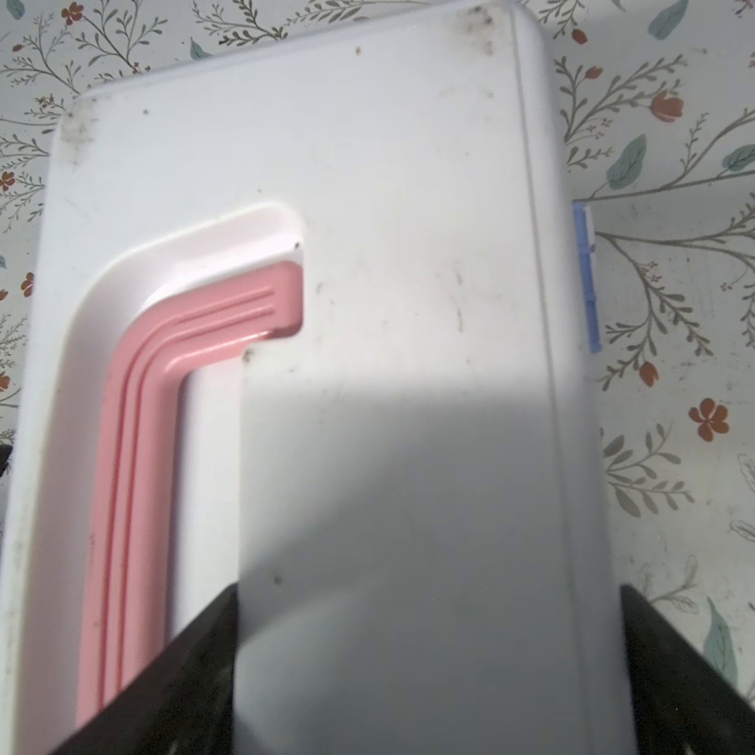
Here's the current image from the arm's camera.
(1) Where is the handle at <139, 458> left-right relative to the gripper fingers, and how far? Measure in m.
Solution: left: 0.067m
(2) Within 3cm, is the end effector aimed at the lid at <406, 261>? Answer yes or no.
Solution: no
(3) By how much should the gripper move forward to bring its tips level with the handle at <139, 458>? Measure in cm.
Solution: 1.8cm
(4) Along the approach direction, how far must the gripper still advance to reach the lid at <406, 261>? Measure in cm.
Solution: 2.9cm
